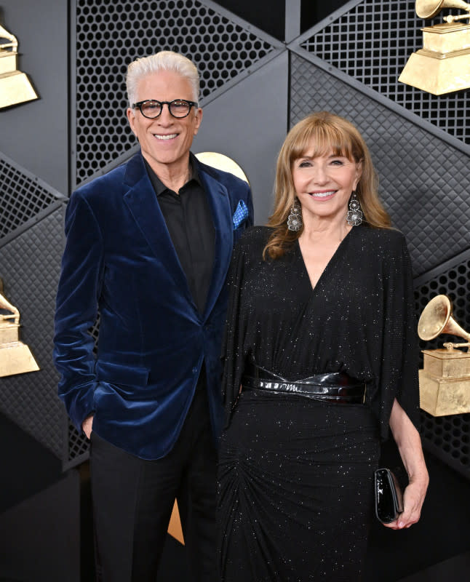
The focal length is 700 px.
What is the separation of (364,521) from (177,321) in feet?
2.41

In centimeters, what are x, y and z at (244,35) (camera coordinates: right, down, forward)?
(4, -101, 274)

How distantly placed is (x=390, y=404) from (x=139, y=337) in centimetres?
72

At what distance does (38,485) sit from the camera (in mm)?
3119

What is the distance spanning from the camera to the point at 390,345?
5.77 feet

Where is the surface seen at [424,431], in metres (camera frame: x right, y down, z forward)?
(0.69, 0.51, 2.54)

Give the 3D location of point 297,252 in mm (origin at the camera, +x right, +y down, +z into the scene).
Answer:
(165, -101, 1849)

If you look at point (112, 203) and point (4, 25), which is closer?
point (112, 203)

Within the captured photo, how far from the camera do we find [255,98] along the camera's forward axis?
2.57 metres

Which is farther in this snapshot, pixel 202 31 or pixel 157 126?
pixel 202 31

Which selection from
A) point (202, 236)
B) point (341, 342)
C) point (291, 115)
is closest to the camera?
point (341, 342)

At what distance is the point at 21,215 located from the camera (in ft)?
10.0

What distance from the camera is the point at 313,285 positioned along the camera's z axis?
1.81 metres

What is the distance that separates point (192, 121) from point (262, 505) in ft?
3.55

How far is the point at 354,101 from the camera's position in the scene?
2475mm

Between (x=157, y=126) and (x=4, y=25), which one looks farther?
(x=4, y=25)

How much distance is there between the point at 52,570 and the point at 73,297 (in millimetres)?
1626

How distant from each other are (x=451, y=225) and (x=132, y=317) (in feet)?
3.82

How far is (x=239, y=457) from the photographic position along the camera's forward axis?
182 centimetres

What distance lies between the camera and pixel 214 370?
203cm

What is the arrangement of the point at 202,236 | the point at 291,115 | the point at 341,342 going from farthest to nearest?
the point at 291,115 → the point at 202,236 → the point at 341,342

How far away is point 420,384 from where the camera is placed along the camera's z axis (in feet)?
8.05

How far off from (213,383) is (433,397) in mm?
830
